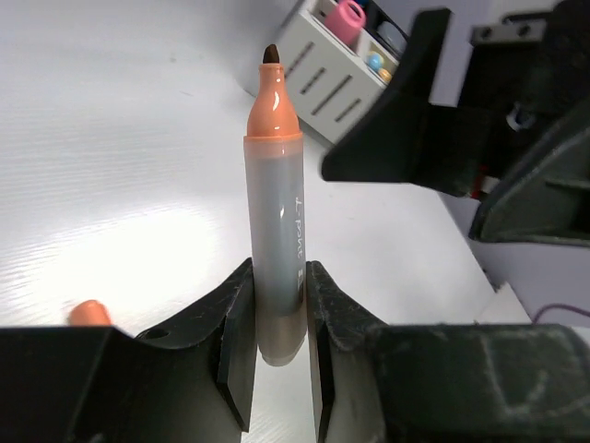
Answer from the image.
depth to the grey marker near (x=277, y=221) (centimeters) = 11
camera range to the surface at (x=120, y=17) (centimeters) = 41
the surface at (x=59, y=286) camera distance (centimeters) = 26
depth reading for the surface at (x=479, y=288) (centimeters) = 65
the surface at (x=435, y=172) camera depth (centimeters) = 22
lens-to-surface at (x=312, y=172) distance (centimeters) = 50
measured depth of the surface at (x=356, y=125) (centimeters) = 19
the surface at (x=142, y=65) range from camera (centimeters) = 40
